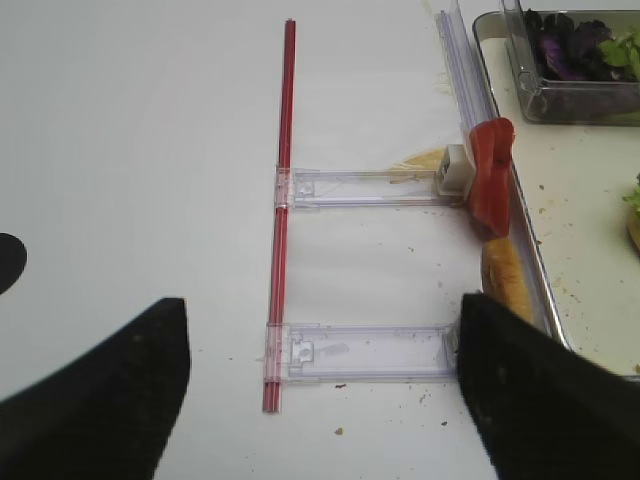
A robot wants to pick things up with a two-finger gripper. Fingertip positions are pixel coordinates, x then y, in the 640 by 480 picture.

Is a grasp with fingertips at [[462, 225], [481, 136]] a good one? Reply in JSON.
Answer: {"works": false, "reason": "slips"}

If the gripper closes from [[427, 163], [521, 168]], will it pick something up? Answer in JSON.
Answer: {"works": true}

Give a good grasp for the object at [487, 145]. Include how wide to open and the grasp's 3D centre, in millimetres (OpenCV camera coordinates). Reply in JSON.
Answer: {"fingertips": [[440, 138], [526, 203]], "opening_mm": 83, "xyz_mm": [121, -36, 372]}

